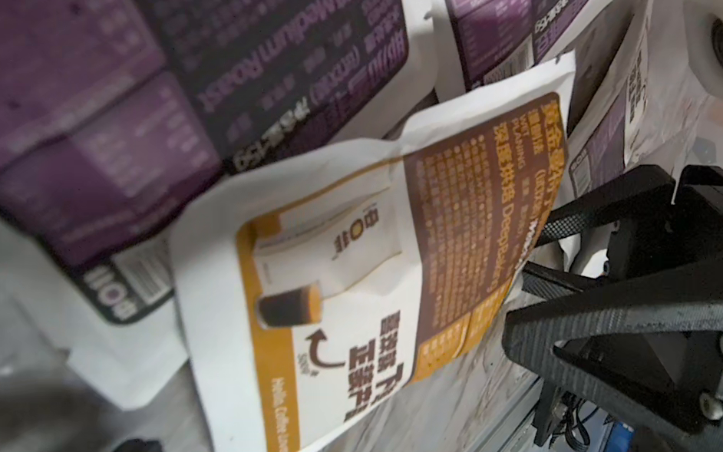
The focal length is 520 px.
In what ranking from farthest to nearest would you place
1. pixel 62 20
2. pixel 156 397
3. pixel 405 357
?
pixel 405 357
pixel 156 397
pixel 62 20

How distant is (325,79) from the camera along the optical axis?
0.098 m

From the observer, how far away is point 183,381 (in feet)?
0.386

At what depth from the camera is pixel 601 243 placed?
0.749 feet

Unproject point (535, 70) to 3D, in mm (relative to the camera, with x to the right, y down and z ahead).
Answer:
(45, -38, 127)

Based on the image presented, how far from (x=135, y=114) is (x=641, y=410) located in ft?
0.583

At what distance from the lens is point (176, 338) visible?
101mm

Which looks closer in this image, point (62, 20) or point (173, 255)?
point (62, 20)

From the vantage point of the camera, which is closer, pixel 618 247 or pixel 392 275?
pixel 392 275

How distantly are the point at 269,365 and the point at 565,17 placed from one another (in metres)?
0.133

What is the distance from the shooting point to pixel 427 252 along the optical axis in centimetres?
12.3

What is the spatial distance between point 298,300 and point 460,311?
0.179ft

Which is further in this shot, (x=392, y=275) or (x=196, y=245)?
(x=392, y=275)

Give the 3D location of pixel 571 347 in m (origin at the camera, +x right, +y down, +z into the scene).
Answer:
(0.078, 0.041, 0.191)

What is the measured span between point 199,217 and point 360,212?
35 mm

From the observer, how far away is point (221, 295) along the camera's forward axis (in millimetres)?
99

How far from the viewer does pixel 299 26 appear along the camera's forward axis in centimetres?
8.7

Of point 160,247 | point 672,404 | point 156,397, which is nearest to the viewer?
point 160,247

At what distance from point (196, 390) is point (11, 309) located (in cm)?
4.7

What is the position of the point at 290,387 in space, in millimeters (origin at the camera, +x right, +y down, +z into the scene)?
(-16, 34, 126)

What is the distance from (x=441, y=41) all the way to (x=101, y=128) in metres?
0.086

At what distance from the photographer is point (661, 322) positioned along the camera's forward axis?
0.509 feet

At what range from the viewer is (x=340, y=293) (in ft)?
0.377
